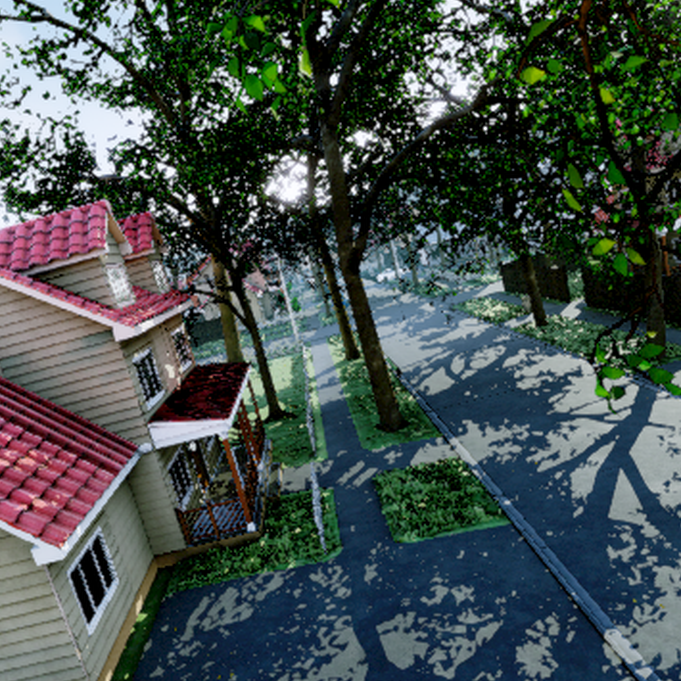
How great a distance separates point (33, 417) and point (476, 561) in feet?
33.9

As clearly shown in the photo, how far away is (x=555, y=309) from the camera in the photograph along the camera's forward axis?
122 ft

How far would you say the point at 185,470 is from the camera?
692 inches

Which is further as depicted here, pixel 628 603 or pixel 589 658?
pixel 628 603

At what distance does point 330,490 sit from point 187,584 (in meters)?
5.49

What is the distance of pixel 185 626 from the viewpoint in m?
12.5

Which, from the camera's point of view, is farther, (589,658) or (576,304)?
(576,304)

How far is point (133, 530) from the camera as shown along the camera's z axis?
14.5 metres

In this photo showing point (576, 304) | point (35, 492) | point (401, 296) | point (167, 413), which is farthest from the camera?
point (401, 296)

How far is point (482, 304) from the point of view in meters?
46.3

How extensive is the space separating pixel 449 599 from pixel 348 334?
86.4ft

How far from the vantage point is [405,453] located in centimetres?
2007

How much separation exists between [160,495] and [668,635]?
11.3m

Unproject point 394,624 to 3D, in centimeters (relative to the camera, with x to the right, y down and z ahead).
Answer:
(99, 541, 1136)

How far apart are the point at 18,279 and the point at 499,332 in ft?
88.2

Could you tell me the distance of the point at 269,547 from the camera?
50.2 ft

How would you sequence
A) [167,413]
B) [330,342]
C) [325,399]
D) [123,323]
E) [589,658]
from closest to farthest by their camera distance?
[589,658]
[123,323]
[167,413]
[325,399]
[330,342]

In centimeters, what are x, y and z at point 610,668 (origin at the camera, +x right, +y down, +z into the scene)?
(412, 507, 944)

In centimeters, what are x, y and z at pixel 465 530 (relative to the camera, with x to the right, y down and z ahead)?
(288, 452, 1443)

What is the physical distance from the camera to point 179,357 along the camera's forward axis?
2067 centimetres

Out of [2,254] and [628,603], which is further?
[2,254]

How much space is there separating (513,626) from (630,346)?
18.2 m

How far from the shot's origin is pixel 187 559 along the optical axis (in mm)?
15578
